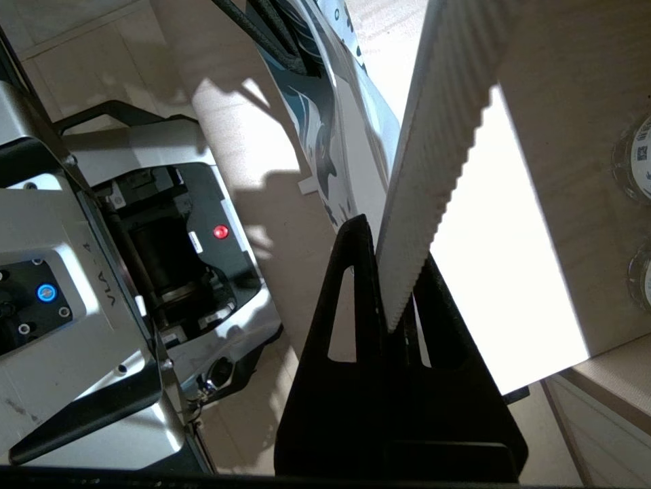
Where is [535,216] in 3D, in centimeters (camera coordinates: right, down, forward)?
(15.5, -2.1, 31.6)

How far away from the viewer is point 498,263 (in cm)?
31.9

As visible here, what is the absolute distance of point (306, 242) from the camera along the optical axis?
31.1 cm

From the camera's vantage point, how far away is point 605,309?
0.32 m

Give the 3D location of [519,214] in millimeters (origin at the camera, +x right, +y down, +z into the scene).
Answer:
(143, -22, 316)

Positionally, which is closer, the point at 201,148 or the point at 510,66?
the point at 510,66

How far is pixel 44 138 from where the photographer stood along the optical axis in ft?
1.31

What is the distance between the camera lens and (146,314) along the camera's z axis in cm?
44.7

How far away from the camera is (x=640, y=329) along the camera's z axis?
324mm

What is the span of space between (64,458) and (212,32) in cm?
38.2

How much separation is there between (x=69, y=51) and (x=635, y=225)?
1168 mm

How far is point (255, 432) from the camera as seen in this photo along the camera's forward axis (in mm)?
1079

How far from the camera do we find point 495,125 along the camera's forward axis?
1.015ft

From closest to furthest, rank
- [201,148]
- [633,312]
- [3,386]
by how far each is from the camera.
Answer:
[3,386] < [633,312] < [201,148]

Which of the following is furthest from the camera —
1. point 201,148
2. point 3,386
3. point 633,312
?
point 201,148

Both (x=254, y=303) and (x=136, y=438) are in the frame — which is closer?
(x=136, y=438)

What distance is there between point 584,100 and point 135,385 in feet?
1.47

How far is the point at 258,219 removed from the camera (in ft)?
1.03

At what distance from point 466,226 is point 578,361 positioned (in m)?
0.14

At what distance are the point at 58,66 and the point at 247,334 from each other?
30.63 inches

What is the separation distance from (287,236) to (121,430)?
0.25m

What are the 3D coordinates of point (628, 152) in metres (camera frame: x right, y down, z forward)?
(0.209, -0.063, 0.292)

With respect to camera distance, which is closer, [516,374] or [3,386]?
[3,386]
